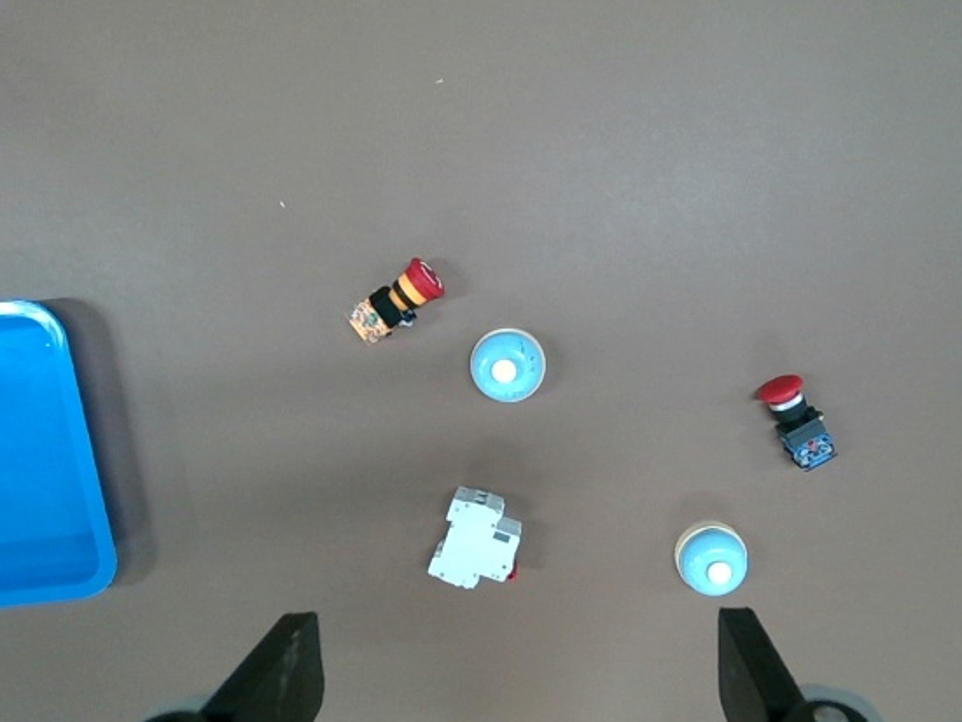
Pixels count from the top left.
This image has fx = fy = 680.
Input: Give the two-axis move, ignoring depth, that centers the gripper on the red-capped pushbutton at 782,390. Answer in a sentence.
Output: Lining the jaws up with the red-capped pushbutton at 782,390 requires a translation of 19.7 cm right and 0.2 cm up.
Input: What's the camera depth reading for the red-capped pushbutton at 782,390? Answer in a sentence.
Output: From the lens, the red-capped pushbutton at 782,390 is about 56.4 cm away.
